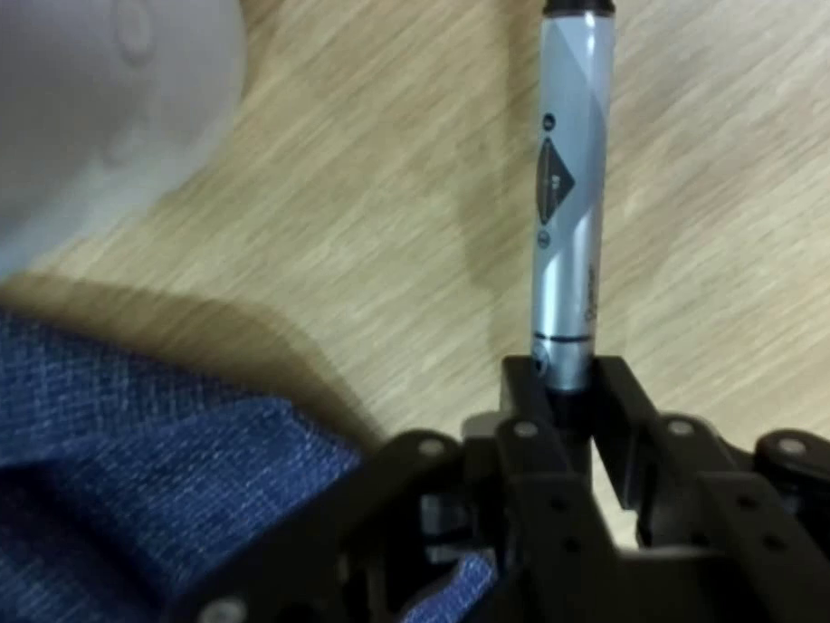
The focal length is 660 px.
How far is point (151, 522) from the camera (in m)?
0.216
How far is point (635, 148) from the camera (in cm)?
18.1
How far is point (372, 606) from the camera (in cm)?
10.2
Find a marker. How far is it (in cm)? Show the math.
Pixel: (578, 30)
Opposite edges: (536, 194), (602, 197)
Size in the image = √((602 - 536)² + (197 - 194)²) = 66 px
Real size ≈ 1.5 cm
Distance = focal length · real size / size in the image = 660 · 1.5 / 66 = 15.0 cm
